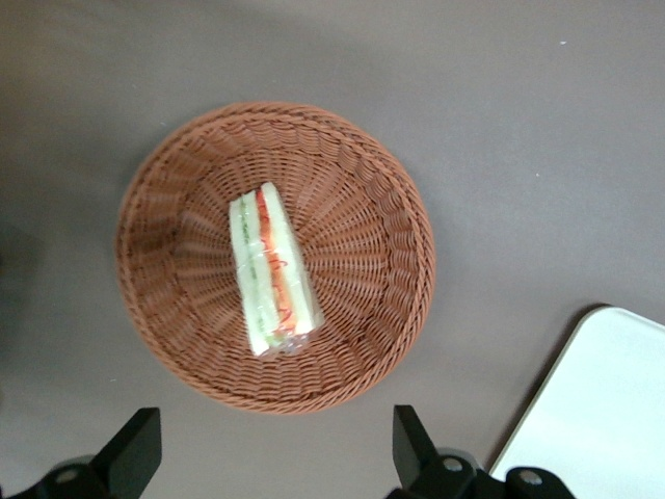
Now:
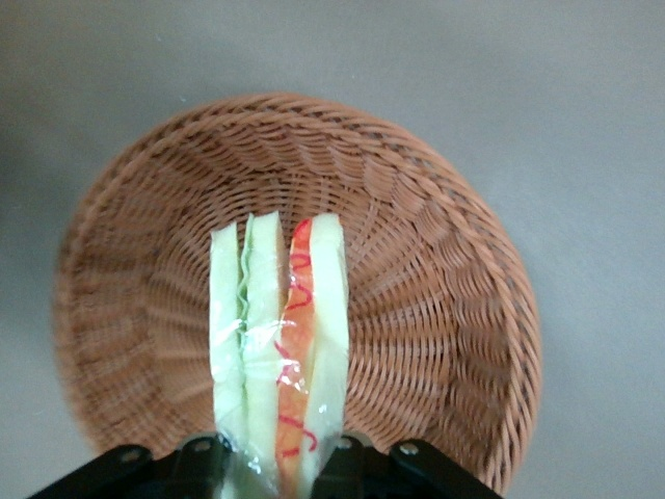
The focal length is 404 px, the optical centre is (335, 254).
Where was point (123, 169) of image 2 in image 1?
[147, 176]
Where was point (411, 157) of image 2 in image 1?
[323, 121]
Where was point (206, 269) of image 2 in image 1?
[213, 231]
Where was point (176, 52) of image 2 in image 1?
[149, 93]
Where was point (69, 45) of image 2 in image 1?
[69, 106]
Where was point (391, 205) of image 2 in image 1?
[320, 155]
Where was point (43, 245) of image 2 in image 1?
[85, 255]
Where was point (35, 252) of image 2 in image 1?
[81, 261]
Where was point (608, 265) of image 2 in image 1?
[458, 157]
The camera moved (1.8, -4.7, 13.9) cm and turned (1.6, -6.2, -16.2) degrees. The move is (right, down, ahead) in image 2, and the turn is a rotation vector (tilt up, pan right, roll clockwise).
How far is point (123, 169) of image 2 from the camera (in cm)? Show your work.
In image 1: (147, 176)
Lens distortion: small
Corrected for the turn = (147, 176) rotated by (-1.6, 6.2, 16.2) degrees = (224, 149)
Shift in x = 224 - 123 = 101 px
Pixels from centre = 224 - 335 = -111 px
Depth = (focal length * move right - pixels from centre * move ahead) / shift = (404 * 1.8 - (-111) * 13.9) / 101 = (727.2 - (-1542.9)) / 101 = 2270.1 / 101 = 22.5 cm
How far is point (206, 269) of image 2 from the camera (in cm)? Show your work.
In image 1: (213, 231)
Lens distortion: small
Corrected for the turn = (213, 231) rotated by (-1.6, 6.2, 16.2) degrees = (268, 216)
Shift in x = 268 - 206 = 62 px
Pixels from centre = 268 - 335 = -67 px
Depth = (focal length * move right - pixels from centre * move ahead) / shift = (404 * 1.8 - (-67) * 13.9) / 62 = (727.2 - (-931.3)) / 62 = 1658.5 / 62 = 26.8 cm
